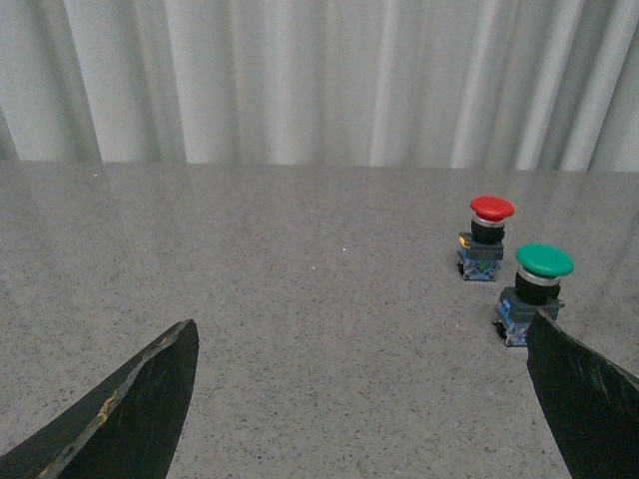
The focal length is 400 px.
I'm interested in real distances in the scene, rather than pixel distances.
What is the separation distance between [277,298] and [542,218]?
0.37 m

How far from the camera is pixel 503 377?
28.2 centimetres

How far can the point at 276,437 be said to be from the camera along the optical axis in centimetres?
23.9

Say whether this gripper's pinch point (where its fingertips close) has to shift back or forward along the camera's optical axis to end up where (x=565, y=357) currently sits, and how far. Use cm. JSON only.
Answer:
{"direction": "back", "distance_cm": 1.7}

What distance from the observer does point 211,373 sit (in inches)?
11.09

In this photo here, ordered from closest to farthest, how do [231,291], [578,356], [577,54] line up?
[578,356]
[231,291]
[577,54]

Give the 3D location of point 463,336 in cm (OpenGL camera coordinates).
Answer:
(11.6, -7.3, -31.8)

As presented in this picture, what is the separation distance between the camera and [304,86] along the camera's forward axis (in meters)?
0.63

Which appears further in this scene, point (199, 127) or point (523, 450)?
point (199, 127)

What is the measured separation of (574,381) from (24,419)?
30.0 centimetres

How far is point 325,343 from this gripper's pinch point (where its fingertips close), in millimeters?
214

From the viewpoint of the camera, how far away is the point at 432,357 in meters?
0.30

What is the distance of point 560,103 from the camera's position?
2.117 feet

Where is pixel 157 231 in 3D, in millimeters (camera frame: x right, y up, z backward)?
(-191, 17, -470)

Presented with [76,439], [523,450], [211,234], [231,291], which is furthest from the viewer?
[211,234]

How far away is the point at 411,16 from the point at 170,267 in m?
0.49

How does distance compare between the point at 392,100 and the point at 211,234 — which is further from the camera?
the point at 392,100

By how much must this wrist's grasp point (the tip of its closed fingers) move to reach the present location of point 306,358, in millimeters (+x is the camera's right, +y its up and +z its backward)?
(-19, -62, -193)

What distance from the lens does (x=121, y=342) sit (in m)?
0.31

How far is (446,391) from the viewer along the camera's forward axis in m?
0.27

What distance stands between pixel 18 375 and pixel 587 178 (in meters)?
0.78

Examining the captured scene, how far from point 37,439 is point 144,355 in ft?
0.07

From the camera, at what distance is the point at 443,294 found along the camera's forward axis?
1.203 ft

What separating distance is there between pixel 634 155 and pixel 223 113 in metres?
0.70

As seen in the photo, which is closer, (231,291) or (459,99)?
(231,291)

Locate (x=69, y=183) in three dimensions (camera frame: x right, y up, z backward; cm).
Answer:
(-38.3, 9.6, -60.6)

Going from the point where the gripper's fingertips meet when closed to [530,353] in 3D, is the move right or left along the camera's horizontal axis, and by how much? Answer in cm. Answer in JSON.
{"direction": "right", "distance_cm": 4.4}
